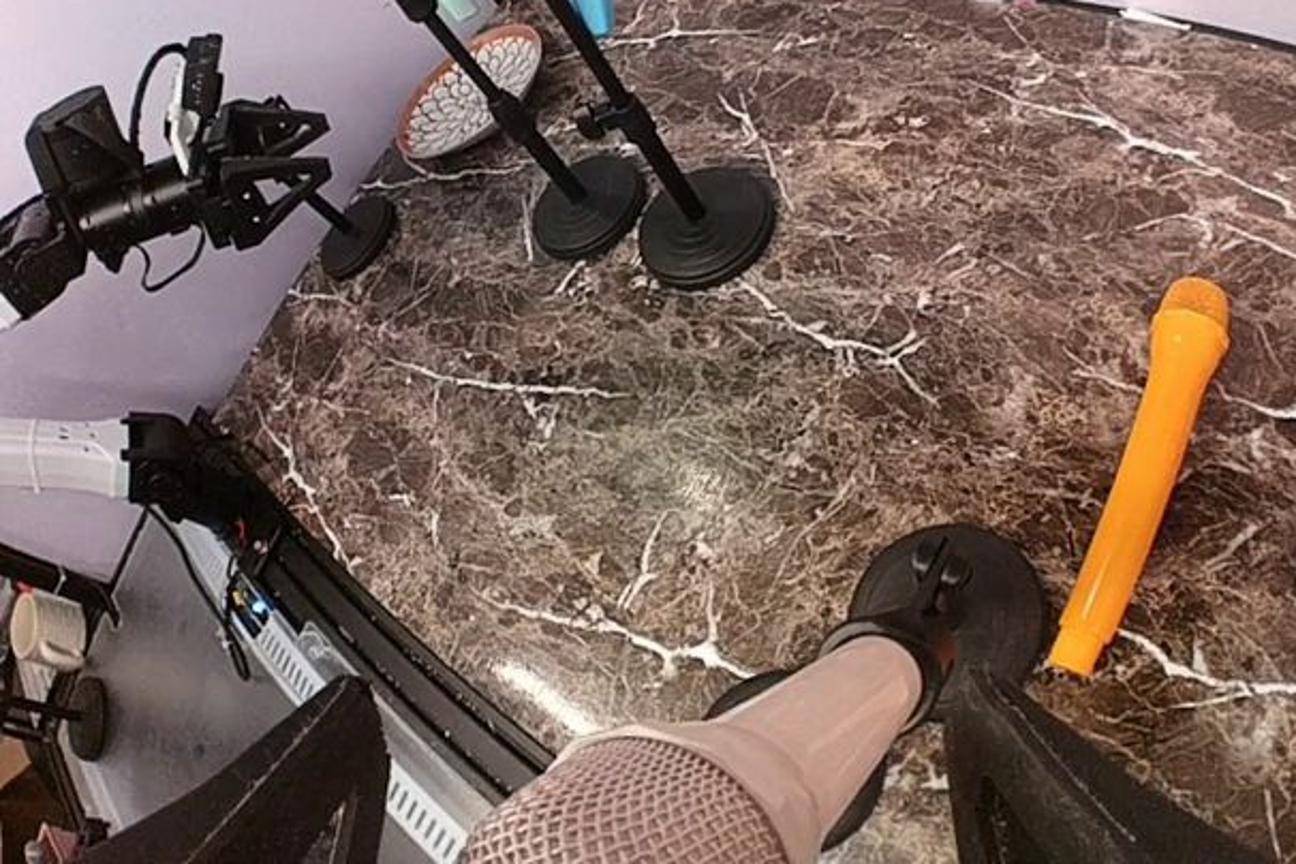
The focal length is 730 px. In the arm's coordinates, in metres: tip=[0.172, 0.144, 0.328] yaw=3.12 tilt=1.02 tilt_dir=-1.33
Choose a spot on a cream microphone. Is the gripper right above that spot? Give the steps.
Cream microphone: pixel (753, 783)
Spot straight below the gripper: (707, 725)
Offset right in the picture: about 0.008 m
Offset up in the picture: about -0.010 m
Picture right, in the arm's axes = (cos(yaw), sin(yaw)) = (cos(3.12), sin(3.12)) = (-1.000, 0.022)
Picture up, in the arm's axes = (-sin(yaw), cos(yaw)) = (-0.022, -1.000)
Move = offset right * picture right + offset up * picture up = 0.008 * (-1.000, 0.022) + (-0.010) * (-0.022, -1.000) = (-0.008, 0.010) m
Goal = tip + move = (0.172, 0.144) + (-0.008, 0.010) = (0.164, 0.154) m
Length of the move = sqrt((-0.008)^2 + 0.010^2) = 0.013 m
Lined up (within 0.02 m)? 0.013 < 0.02, so yes
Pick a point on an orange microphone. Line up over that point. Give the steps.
Orange microphone: pixel (1190, 334)
Spot straight below the gripper: (707, 725)
Offset right in the picture: about 0.194 m
Offset up in the picture: about 0.172 m
Picture right, in the arm's axes = (cos(yaw), sin(yaw)) = (cos(3.12), sin(3.12)) = (-1.000, 0.022)
Picture up, in the arm's axes = (-sin(yaw), cos(yaw)) = (-0.022, -1.000)
Move = offset right * picture right + offset up * picture up = 0.194 * (-1.000, 0.022) + 0.172 * (-0.022, -1.000) = (-0.198, -0.168) m
Goal = tip + move = (0.172, 0.144) + (-0.198, -0.168) = (-0.026, -0.024) m
Length of the move = sqrt((-0.198)^2 + (-0.168)^2) = 0.260 m
Lined up before the move (within 0.02 m)? 0.260 >= 0.02, so no
